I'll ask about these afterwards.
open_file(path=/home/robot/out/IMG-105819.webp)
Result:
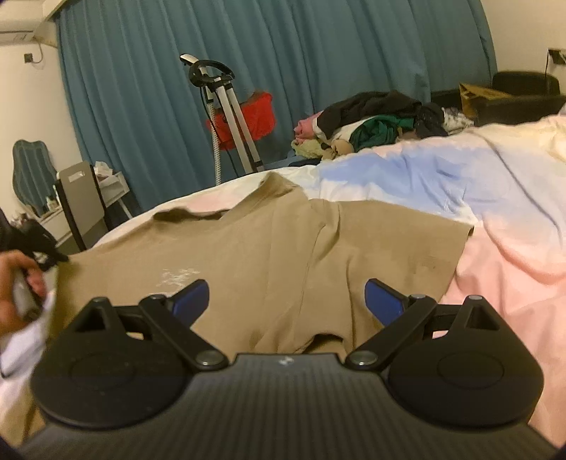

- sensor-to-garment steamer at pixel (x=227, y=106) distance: 97 centimetres.
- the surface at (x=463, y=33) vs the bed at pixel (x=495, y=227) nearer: The bed at pixel (x=495, y=227).
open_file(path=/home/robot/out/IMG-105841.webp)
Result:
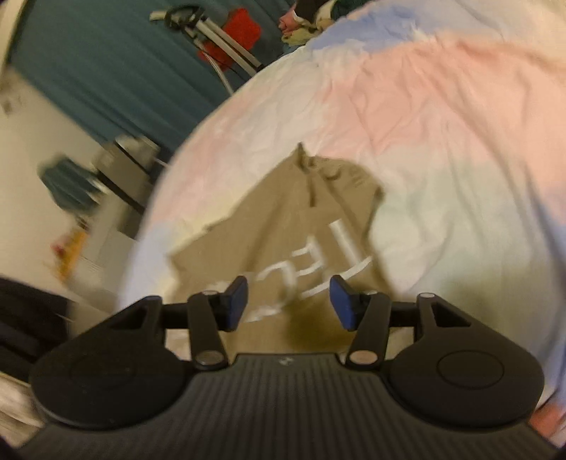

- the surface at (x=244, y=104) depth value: 59 centimetres.
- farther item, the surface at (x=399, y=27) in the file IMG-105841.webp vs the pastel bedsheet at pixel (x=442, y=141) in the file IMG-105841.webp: The surface at (x=399, y=27) in the file IMG-105841.webp.
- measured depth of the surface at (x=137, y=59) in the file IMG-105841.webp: 132 centimetres.
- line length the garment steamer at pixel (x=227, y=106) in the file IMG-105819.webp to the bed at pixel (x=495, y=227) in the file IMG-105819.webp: 100 centimetres.
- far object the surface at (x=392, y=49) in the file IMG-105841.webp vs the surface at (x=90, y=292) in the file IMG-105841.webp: The surface at (x=90, y=292) in the file IMG-105841.webp.
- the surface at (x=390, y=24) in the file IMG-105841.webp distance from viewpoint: 36 centimetres.
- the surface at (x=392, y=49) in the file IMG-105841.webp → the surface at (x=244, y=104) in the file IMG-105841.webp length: 38 centimetres.
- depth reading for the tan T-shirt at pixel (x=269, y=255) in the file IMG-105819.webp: 29 centimetres.
